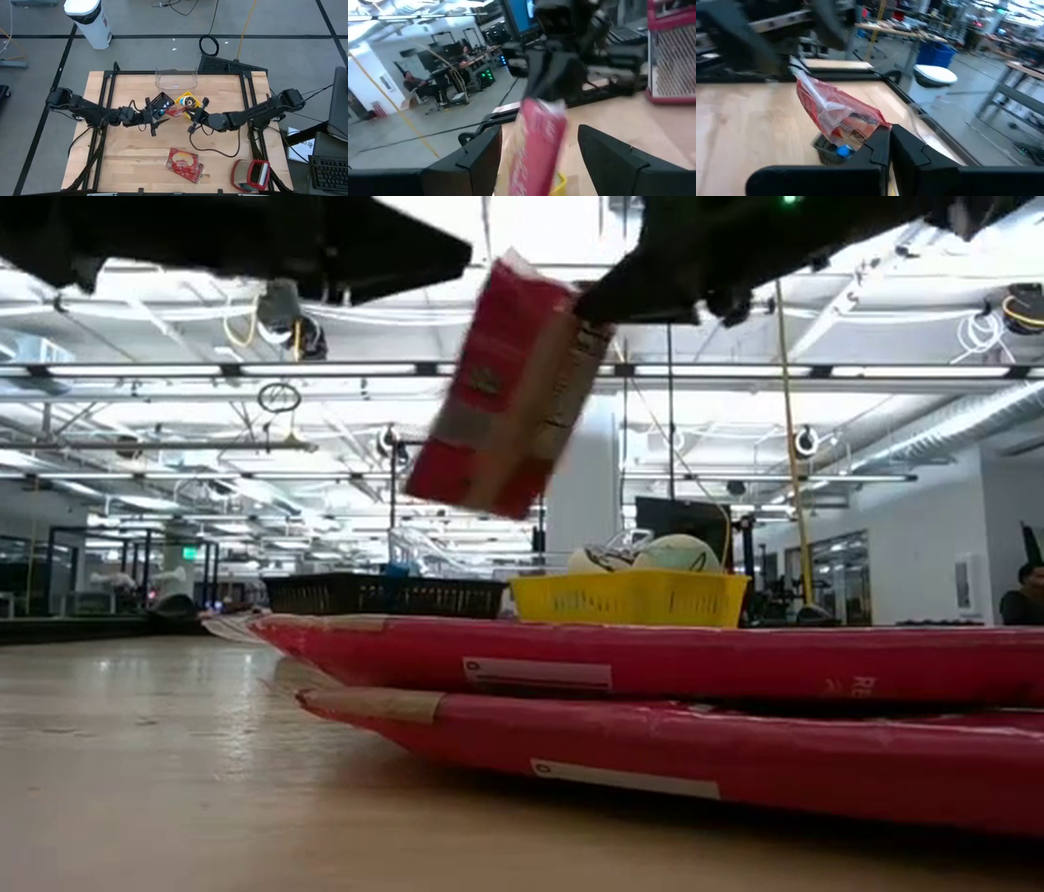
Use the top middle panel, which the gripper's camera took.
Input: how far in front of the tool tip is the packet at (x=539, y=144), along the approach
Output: 1.4 centimetres
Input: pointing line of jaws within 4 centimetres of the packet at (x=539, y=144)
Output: yes
